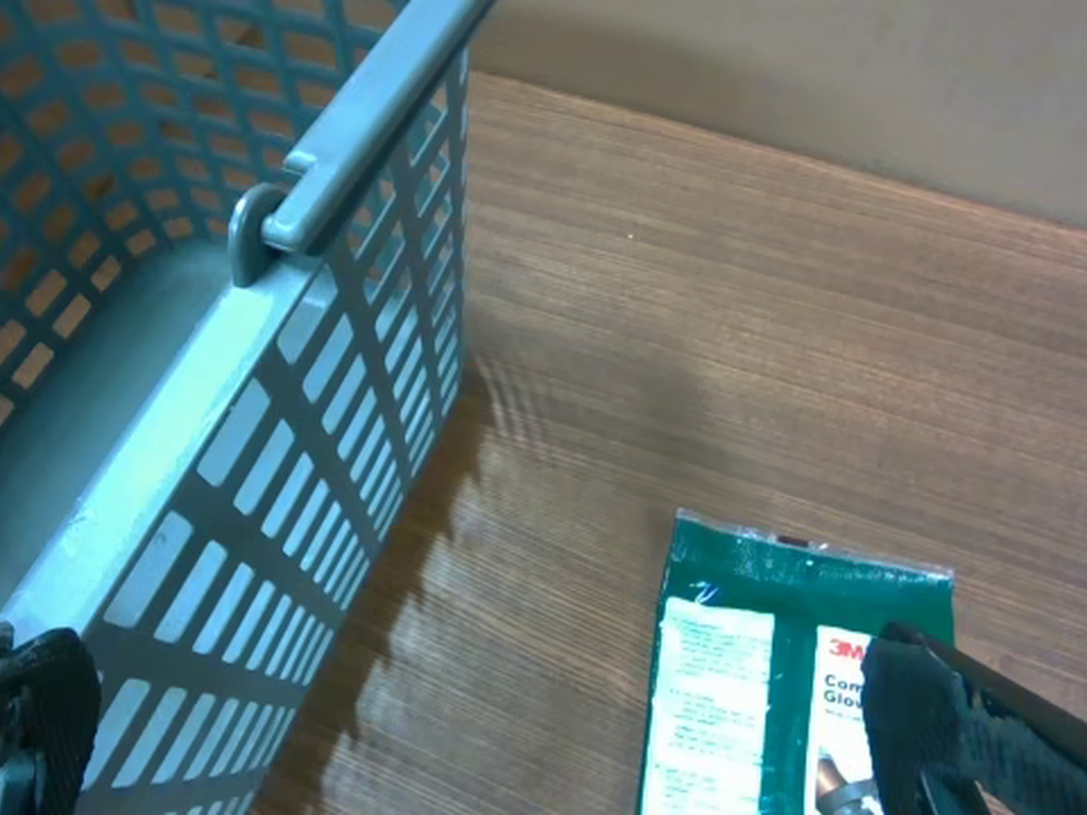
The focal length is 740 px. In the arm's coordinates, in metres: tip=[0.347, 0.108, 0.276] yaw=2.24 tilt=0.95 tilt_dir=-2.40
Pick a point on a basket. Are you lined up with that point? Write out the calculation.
Basket: pixel (109, 374)
Where the gripper would land if lowered straight down: (537, 766)
Error right in the picture ≈ -0.251 m
Error up in the picture ≈ 0.211 m
Picture right, in the arm's axes = (cos(yaw), sin(yaw)) = (cos(2.24), sin(2.24)) = (-0.620, 0.784)
Picture up, in the arm's axes = (-sin(yaw), cos(yaw)) = (-0.784, -0.620)
Move = error right × picture right + error up × picture up = -0.251 × (-0.620, 0.784) + 0.211 × (-0.784, -0.620) = (-0.010, -0.328) m
New position = tip + move = (0.347, 0.108) + (-0.010, -0.328) = (0.337, -0.220) m
Length of the move = √((-0.010)² + (-0.328)²) = 0.328 m
Lined up (within 0.02 m)? 0.328 ≥ 0.02, so no
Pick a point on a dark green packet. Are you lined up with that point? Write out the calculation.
Dark green packet: pixel (775, 607)
Where the gripper would land if lowered straight down: (537, 766)
Error right in the picture ≈ 0.121 m
Error up in the picture ≈ 0.070 m
Picture right, in the arm's axes = (cos(yaw), sin(yaw)) = (cos(2.24), sin(2.24)) = (-0.620, 0.784)
Picture up, in the arm's axes = (-sin(yaw), cos(yaw)) = (-0.784, -0.620)
Move = error right × picture right + error up × picture up = 0.121 × (-0.620, 0.784) + 0.070 × (-0.784, -0.620) = (-0.130, 0.051) m
New position = tip + move = (0.347, 0.108) + (-0.130, 0.051) = (0.217, 0.159) m
Length of the move = √((-0.130)² + 0.051²) = 0.140 m
Lined up (within 0.02 m)? 0.140 ≥ 0.02, so no
